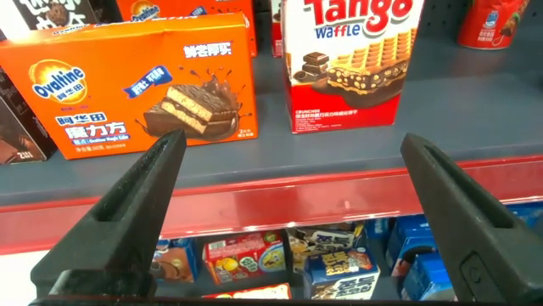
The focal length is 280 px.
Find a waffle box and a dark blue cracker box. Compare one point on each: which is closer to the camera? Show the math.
Waffle box: pixel (349, 36), depth ≈ 20.7 cm
Dark blue cracker box: pixel (342, 271), depth ≈ 41.2 cm
Compare the depths: 20.7 < 41.2
Answer: waffle box
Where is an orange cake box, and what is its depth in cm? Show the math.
Location: (121, 82)
Opposite edges: (24, 98), (251, 72)
Span in the image = √((251 - 24)² + (98 - 72)²) = 228 px
Actual span ≈ 17.0 cm
Distance = focal length × actual span / span in the image = 280 × 17.0 / 228 = 20.9 cm
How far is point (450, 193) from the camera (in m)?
0.093
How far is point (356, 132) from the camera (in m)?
0.256
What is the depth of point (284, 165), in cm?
22.6
